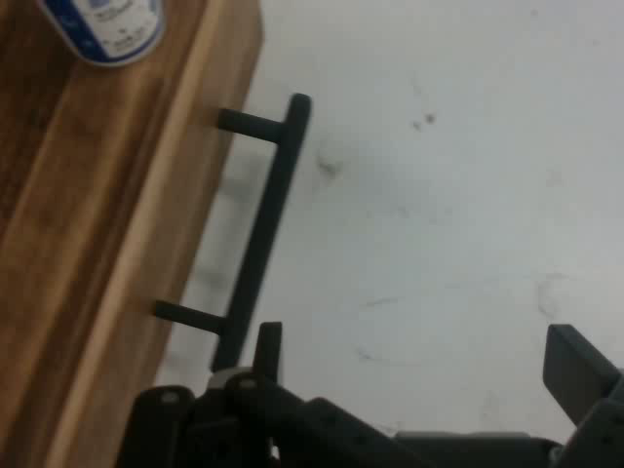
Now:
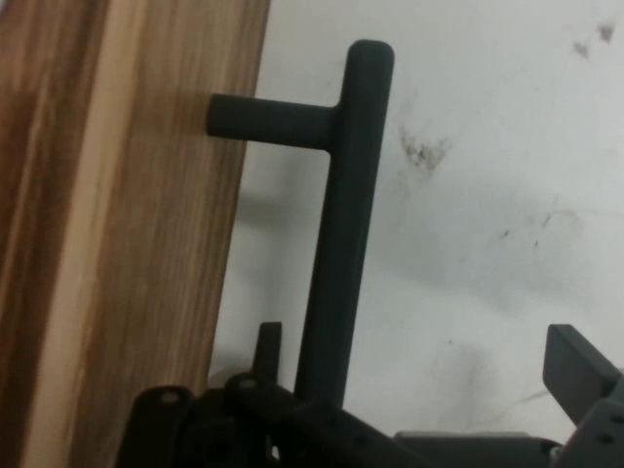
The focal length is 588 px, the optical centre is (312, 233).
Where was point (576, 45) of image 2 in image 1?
[414, 122]
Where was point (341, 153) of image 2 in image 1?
[282, 143]
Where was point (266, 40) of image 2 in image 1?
[249, 97]
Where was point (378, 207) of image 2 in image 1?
[300, 193]
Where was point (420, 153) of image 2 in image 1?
[327, 167]
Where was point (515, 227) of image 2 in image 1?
[373, 212]
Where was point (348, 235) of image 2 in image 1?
[280, 179]
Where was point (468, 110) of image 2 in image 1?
[355, 149]
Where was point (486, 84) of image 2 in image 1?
[366, 136]
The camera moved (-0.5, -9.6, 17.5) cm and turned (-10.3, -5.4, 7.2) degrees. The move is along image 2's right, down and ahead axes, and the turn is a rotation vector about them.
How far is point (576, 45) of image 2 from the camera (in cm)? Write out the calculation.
Match in image 1: (414, 122)
Lens distortion: small
Without the rotation = (414, 122) rotated by (10.3, 5.4, -7.2) degrees = (457, -13)
Parallax in x = 457 − 576 = -119 px
Pixels from centre = 457 − 312 = 145 px
Depth = (focal length × move right − pixels from centre × move ahead) / parallax = (588 × (-0.5) − 145 × 17.5) / (-119) = (-294 − 2537.5) / (-119) = -2831.5 / (-119) = 23.8 cm
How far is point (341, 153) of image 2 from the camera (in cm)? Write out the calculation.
Match in image 1: (282, 143)
Lens distortion: small
Without the rotation = (282, 143) rotated by (10.3, 5.4, -7.2) degrees = (319, 32)
Parallax in y = 32 − 153 = -121 px
Pixels from centre = 32 − 233 = -201 px
Depth = (focal length × move down − pixels from centre × move ahead) / parallax = (588 × (-9.6) − (-201) × 17.5) / (-121) = (-5644.8 − (-3517.5)) / (-121) = -2127.3 / (-121) = 17.6 cm
